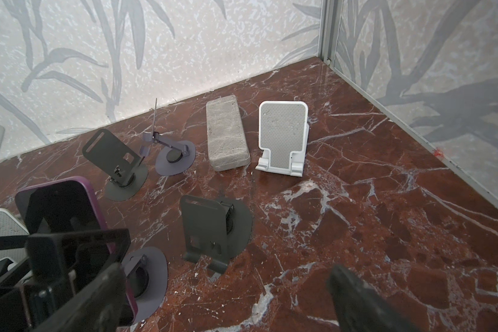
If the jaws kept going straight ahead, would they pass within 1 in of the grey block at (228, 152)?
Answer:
No.
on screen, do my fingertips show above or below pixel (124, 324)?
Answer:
In the image, the fingertips are above pixel (124, 324).
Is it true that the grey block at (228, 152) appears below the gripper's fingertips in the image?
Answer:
No.
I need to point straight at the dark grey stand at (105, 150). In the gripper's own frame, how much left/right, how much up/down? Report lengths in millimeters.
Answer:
The gripper should go 197 mm left and 52 mm down.
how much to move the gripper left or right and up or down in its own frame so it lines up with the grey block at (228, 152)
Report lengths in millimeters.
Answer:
To line the gripper up with the grey block at (228, 152) in its own frame, it should move 3 mm right and 55 mm down.
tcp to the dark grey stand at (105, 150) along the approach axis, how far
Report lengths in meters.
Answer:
0.237 m ahead.
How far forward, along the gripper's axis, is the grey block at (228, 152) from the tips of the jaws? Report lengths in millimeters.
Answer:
237 mm more.
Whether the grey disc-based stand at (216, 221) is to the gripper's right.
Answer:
No.
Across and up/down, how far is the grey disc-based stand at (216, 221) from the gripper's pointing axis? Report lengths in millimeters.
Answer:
Go 11 mm left and 73 mm down.
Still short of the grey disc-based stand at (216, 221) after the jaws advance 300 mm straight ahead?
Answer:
No.
